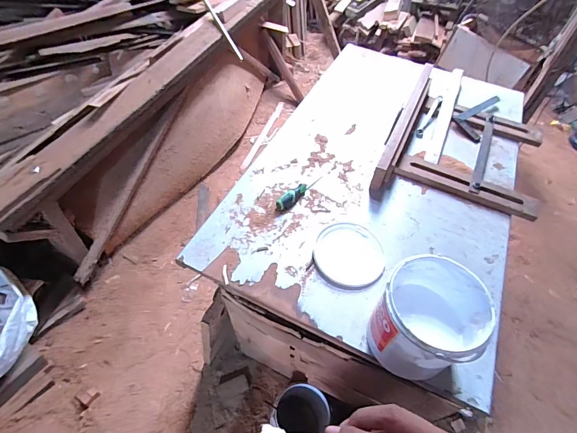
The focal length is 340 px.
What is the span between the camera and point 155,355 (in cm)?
135.7

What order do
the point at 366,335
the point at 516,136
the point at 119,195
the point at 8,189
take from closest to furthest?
the point at 366,335
the point at 8,189
the point at 516,136
the point at 119,195

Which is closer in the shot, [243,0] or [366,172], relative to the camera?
[366,172]

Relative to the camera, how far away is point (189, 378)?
131.4 cm

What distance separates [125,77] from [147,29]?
0.32 m

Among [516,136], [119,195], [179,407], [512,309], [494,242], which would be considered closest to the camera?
[494,242]

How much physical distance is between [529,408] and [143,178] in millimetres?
1866

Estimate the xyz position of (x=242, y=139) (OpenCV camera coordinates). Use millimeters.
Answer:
(-286, -481, 2103)

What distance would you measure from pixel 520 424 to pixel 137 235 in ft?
5.91

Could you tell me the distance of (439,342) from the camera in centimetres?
65.9

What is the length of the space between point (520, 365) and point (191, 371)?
4.506 feet

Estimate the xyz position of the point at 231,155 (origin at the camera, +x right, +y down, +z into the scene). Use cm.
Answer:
(-34.8, -37.6, 206.3)

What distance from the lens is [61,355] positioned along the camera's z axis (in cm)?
132.9

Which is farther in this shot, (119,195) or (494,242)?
(119,195)

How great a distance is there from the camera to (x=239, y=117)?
1.98 m

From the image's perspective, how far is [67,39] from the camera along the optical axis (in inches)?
47.42

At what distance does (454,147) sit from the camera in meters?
1.09

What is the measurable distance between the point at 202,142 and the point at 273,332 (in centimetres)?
118.3

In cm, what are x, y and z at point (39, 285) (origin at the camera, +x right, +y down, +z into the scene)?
(-94.1, 26.2, 127.1)

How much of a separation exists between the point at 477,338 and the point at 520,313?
1.31m

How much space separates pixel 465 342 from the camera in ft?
2.09

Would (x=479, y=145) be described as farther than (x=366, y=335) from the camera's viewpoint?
Yes

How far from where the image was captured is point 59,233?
118.6 centimetres
